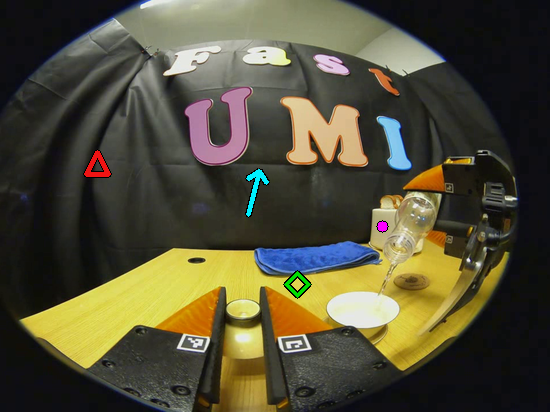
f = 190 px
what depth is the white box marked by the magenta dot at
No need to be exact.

Maybe 58 cm.

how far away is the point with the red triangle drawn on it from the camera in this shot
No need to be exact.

Its depth is about 34 cm.

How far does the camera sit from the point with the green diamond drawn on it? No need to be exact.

Roughly 36 cm from the viewpoint.

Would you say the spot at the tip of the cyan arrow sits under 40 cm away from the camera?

No

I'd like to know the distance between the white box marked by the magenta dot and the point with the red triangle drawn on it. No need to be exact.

approx 97 cm

